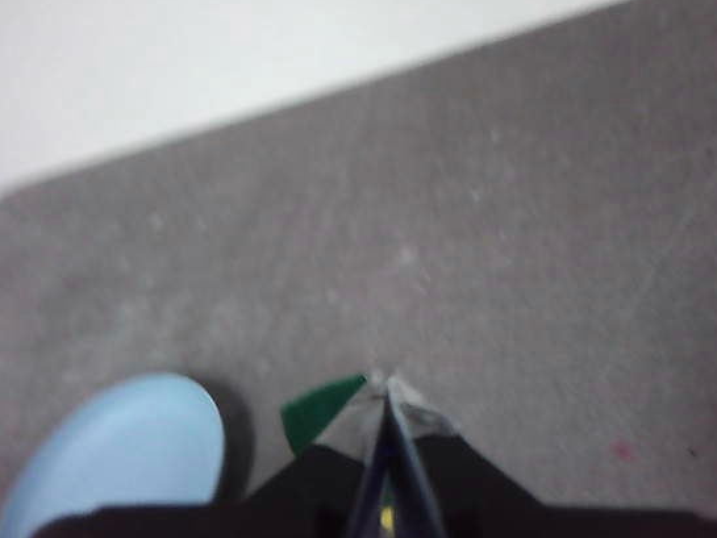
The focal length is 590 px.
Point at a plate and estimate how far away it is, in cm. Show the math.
Pixel: (128, 454)
Endpoints: (1, 511), (221, 419)
Apparent size = sqrt((221 - 1)^2 + (511 - 419)^2) = 238 px
Physical size ≈ 19.8 cm
Distance = focal length * physical size / apparent size = 590 * 19.8 / 238 = 49.1 cm
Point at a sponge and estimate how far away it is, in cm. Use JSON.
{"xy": [320, 413], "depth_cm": 42.9}
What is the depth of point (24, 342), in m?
0.665
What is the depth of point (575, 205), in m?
0.483
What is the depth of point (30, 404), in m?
0.590
